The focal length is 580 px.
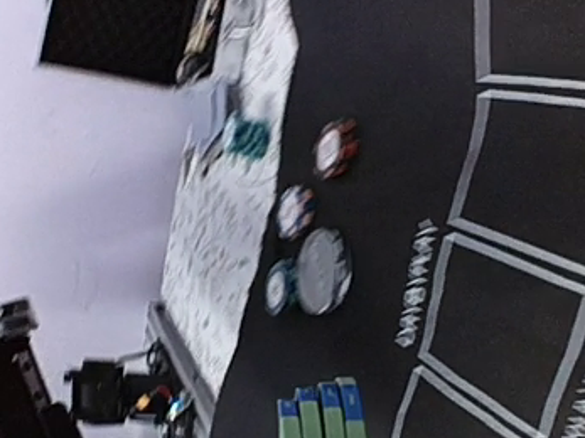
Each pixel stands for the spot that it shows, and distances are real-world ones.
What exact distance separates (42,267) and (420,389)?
0.73 metres

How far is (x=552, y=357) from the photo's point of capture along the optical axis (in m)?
0.23

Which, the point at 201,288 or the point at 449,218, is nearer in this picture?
the point at 449,218

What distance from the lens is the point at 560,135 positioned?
0.768 feet

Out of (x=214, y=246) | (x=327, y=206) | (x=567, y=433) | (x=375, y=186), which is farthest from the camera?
(x=214, y=246)

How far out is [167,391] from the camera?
71.9 cm

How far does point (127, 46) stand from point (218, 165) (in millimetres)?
258

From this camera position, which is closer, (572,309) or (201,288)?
(572,309)

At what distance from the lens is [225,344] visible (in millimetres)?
594

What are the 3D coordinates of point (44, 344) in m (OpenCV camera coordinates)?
(-0.415, 0.208, 0.886)

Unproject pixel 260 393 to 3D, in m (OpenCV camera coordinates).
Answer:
(-0.028, 0.150, 0.479)

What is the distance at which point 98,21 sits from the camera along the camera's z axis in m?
0.75

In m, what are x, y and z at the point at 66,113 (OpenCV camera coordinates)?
(-0.342, -0.158, 0.816)

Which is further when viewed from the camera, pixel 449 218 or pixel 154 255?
pixel 154 255

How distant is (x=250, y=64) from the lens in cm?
62.1

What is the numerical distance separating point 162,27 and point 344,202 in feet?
1.73

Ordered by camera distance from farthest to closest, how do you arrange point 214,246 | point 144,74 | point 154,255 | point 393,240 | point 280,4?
point 154,255 > point 144,74 > point 214,246 > point 280,4 > point 393,240

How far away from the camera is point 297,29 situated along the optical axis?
0.47 metres

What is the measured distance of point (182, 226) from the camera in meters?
0.79

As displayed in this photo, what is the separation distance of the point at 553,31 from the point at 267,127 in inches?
13.71

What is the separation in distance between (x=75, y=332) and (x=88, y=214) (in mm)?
204

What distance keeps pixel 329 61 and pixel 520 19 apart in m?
0.20

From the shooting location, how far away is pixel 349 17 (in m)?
0.39
